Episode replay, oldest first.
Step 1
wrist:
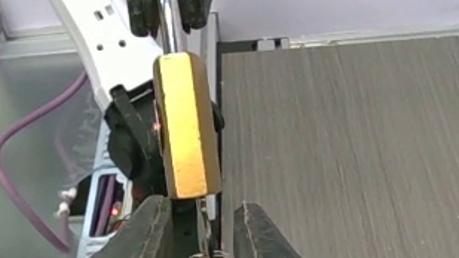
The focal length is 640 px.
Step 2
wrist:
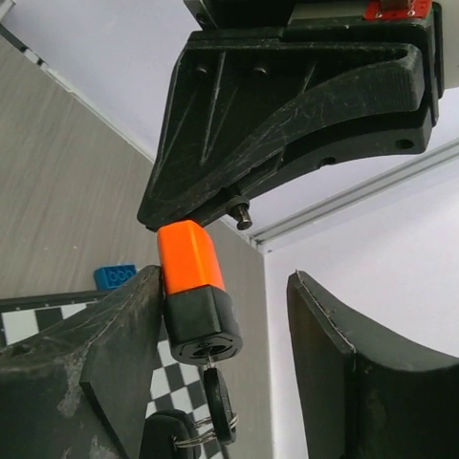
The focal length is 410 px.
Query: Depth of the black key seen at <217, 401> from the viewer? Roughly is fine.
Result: 13 cm.
